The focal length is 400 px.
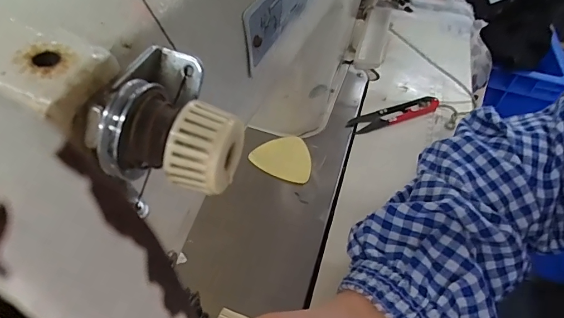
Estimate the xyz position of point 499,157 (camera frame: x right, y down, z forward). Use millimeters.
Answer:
(152, -1, 281)

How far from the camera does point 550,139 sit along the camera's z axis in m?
0.298

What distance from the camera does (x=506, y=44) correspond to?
2.102 ft

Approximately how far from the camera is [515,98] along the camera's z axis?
643 mm

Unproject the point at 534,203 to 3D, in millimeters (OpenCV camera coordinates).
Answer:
(171, 30, 273)

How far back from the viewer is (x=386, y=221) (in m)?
0.269

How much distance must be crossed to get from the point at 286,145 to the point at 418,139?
0.446ft

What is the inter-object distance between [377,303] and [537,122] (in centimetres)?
20.2

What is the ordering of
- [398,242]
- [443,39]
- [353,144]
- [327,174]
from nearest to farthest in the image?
[398,242], [327,174], [353,144], [443,39]

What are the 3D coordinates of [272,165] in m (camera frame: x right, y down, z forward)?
(-0.008, 0.006, 0.347)

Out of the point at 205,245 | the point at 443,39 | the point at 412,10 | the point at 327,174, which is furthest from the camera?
the point at 412,10

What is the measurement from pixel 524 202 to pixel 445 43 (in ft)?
1.050

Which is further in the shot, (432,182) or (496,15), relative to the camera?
(496,15)

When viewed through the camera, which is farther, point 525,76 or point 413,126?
point 525,76

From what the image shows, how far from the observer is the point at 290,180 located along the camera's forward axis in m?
0.341

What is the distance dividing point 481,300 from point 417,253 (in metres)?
0.043

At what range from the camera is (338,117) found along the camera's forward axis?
40.2cm

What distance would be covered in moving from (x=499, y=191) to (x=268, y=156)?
0.588 feet

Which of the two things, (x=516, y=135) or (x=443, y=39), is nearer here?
(x=516, y=135)

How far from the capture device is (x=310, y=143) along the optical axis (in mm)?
375

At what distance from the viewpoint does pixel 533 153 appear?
11.21 inches

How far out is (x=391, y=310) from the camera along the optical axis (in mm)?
222

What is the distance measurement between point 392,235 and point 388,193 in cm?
11.3
